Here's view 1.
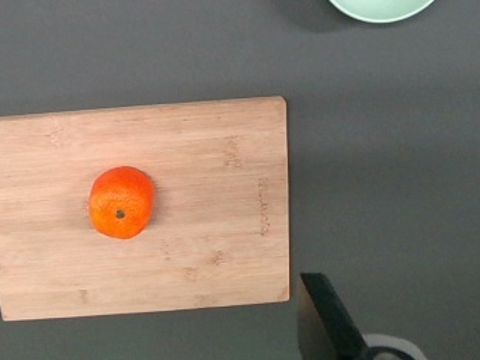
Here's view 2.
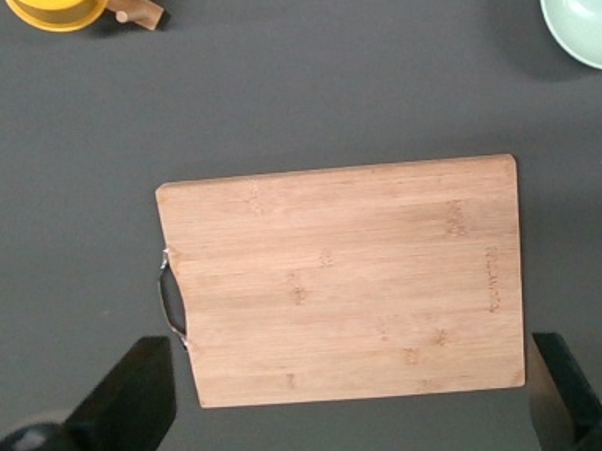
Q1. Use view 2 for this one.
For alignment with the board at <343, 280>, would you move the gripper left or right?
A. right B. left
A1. B

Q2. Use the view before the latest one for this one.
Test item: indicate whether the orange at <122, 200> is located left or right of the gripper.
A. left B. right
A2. A

